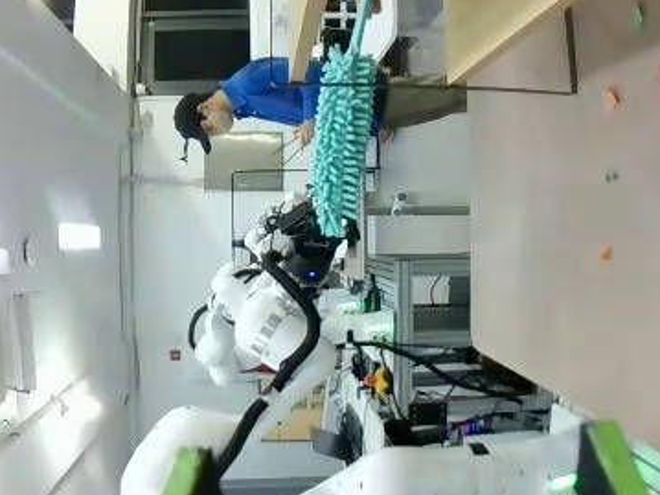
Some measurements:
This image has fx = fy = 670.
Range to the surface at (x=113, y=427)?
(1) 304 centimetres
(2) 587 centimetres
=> (2)
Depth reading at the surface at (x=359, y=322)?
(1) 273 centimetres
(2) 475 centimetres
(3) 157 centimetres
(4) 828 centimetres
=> (1)
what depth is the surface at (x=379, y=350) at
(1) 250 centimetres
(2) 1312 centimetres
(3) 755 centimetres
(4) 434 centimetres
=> (1)
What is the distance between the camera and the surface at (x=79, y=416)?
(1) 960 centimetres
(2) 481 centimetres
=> (2)
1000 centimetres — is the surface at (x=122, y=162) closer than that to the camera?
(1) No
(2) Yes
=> (2)
